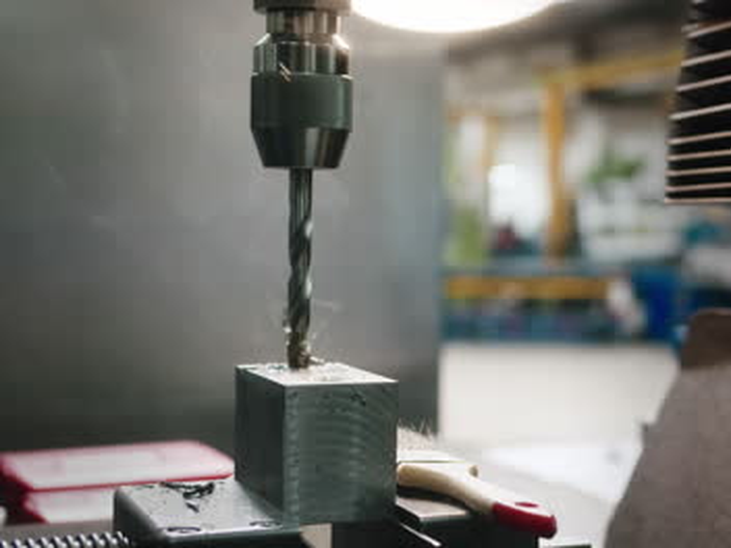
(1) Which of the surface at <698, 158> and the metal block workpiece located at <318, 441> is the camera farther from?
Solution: the surface at <698, 158>
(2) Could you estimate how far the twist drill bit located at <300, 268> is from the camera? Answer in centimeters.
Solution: 86.8 cm
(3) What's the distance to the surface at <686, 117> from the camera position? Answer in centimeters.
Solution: 109.0 cm
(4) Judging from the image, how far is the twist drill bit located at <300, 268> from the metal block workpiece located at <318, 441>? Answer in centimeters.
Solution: 10.8 cm
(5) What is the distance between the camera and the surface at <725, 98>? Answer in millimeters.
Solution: 1061 mm
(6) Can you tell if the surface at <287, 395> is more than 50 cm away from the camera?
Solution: yep
